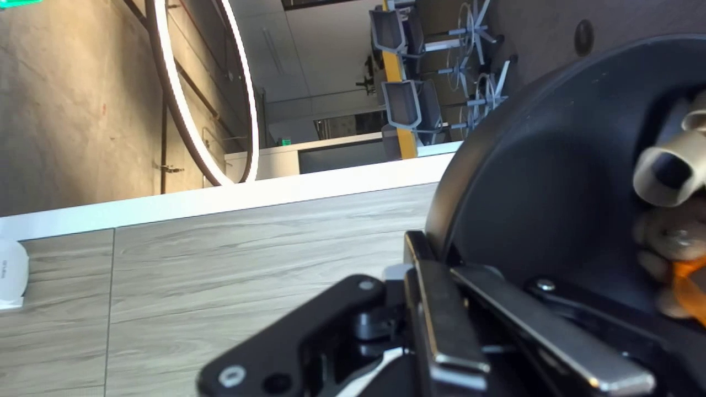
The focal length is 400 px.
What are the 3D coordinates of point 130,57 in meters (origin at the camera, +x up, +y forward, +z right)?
(1.267, 3.556, -1.966)

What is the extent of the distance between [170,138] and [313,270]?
3307mm

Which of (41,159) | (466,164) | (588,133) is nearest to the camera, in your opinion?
(466,164)

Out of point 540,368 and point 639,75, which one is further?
point 639,75

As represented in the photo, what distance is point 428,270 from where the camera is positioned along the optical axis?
12.5 cm

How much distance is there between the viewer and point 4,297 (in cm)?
127.6

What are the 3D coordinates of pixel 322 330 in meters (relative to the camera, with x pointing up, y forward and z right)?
(-0.030, 0.094, -0.008)

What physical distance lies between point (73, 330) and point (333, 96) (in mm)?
5638

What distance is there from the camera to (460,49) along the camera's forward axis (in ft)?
13.437

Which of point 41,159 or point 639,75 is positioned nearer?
point 639,75

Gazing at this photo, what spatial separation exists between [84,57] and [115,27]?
0.580 metres

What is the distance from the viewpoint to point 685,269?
0.624 feet

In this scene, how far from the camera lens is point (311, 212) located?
4.561ft

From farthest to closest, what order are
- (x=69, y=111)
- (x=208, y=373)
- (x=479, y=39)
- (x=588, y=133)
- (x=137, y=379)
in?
(x=479, y=39) > (x=69, y=111) > (x=137, y=379) > (x=588, y=133) > (x=208, y=373)

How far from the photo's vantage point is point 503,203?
180 mm

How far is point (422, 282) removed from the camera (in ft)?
0.380

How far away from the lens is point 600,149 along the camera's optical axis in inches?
7.21

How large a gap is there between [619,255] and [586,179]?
0.151ft

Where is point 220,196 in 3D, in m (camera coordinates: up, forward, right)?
(0.016, 1.420, -0.470)

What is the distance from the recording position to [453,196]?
139 millimetres

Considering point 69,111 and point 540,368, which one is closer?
point 540,368

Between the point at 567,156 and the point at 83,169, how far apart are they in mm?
3326

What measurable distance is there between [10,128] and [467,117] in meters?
3.546
